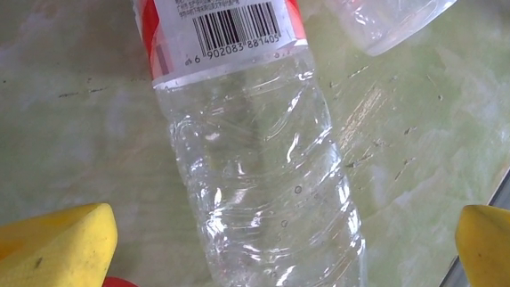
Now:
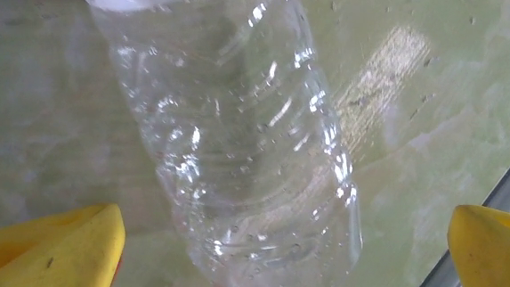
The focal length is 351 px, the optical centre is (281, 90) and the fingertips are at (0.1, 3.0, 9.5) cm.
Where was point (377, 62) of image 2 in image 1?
[367, 131]
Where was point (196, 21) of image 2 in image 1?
[245, 106]
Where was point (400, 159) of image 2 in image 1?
[388, 215]
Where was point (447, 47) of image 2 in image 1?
[422, 119]
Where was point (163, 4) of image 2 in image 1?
[222, 94]
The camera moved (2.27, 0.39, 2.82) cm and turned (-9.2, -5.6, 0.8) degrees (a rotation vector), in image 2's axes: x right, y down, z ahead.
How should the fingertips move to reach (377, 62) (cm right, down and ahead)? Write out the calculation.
In image 1: (367, 131)
Lens distortion: small
Corrected for the turn = (367, 131) rotated by (9.2, 5.6, -0.8) degrees = (404, 73)
Disparity in x = 404 − 377 = 27 px
Pixels from centre = 404 − 281 = 123 px
Depth = (focal length × move right − pixels from centre × move ahead) ÷ disparity = (351 × 2.27 − 123 × 2.82) ÷ 27 = (796.77 − 346.86) ÷ 27 = 449.91 ÷ 27 = 16.7 cm
Right of the camera = (x − centre x) × depth ÷ focal length = (377 − 281) × 16.7 ÷ 351 = 4.6 cm
Down from the camera = (y − centre y) × depth ÷ focal length = (62 − 90) × 16.7 ÷ 351 = -1.3 cm
Offset = (right, down, depth) − fingertips = (4.6, -1.3, 16.7) − (0.1, 3.0, 9.5) = (4.5, -4.3, 7.2) cm
If I closed now, would that point be between the fingertips? no
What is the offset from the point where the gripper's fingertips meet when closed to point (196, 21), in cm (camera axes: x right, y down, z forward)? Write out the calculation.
In image 1: (245, 106)
Lens distortion: small
Corrected for the turn = (245, 106) rotated by (9.2, 5.6, -0.8) degrees = (279, 50)
Disparity in x = 279 − 196 = 83 px
Pixels from centre = 279 − 281 = -2 px
Depth = (focal length × move right − pixels from centre × move ahead) ÷ disparity = (351 × 2.27 − (-2) × 2.82) ÷ 83 = (796.77 − (-5.64)) ÷ 83 = 802.41 ÷ 83 = 9.7 cm
Right of the camera = (x − centre x) × depth ÷ focal length = (196 − 281) × 9.7 ÷ 351 = -2.3 cm
Down from the camera = (y − centre y) × depth ÷ focal length = (21 − 90) × 9.7 ÷ 351 = -1.9 cm
Offset = (right, down, depth) − fingertips = (-2.3, -1.9, 9.7) − (0.1, 3.0, 9.5) = (-2.4, -4.9, 0.2) cm
If I closed now, would that point be between the fingertips? no
